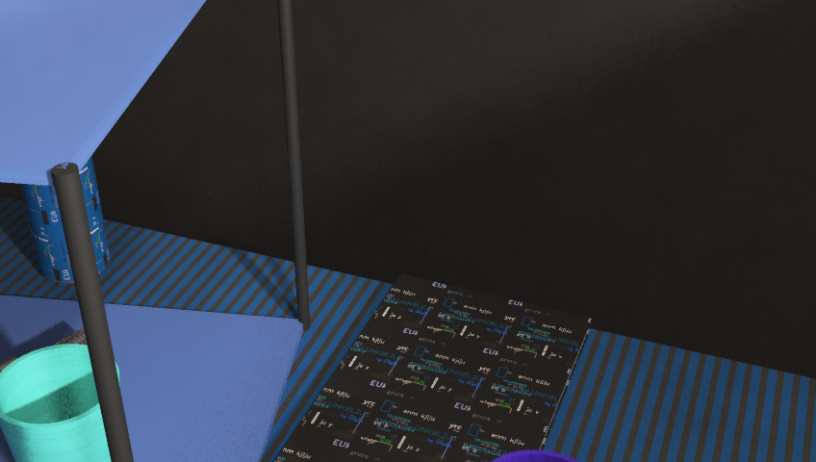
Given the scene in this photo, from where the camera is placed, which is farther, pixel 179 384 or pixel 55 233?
pixel 55 233

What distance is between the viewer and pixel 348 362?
739 mm

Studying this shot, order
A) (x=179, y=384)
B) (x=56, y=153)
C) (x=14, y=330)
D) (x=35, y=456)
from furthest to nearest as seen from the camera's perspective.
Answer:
(x=14, y=330), (x=179, y=384), (x=35, y=456), (x=56, y=153)

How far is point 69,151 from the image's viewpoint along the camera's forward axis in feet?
1.201

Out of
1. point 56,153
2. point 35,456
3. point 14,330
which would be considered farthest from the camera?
point 14,330

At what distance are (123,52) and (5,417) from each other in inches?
8.85

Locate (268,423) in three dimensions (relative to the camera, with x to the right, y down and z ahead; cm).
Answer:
(-8.9, 12.3, 69.5)

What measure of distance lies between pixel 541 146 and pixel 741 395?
41.4cm

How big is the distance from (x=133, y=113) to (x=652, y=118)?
590 millimetres

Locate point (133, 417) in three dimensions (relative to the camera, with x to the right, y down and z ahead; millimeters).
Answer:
(-177, 120, 700)

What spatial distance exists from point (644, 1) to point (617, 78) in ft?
0.261

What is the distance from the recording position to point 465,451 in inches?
26.36

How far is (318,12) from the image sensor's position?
1.093 meters

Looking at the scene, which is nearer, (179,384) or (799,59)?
(179,384)

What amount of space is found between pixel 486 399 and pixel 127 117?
70.5 cm

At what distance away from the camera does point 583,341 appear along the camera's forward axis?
2.541 ft

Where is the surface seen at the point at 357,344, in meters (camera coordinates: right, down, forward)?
(-0.035, 0.078, 0.755)

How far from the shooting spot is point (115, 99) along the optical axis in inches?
15.68

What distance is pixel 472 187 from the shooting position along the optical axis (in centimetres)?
113.8

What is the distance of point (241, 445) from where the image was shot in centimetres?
68.0

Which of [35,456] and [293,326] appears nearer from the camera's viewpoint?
[35,456]

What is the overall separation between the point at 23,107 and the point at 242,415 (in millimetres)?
351

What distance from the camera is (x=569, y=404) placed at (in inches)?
28.40
